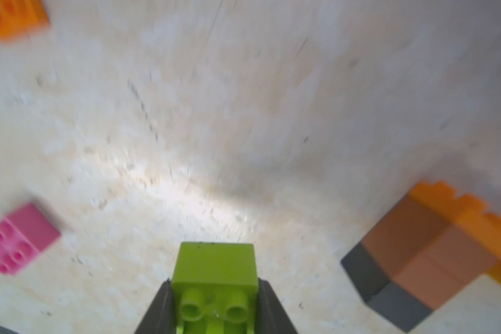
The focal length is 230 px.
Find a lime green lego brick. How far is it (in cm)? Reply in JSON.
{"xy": [216, 278], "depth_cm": 8.1}
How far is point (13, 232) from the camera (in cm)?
14.4
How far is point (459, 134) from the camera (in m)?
0.123
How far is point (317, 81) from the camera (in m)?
0.123
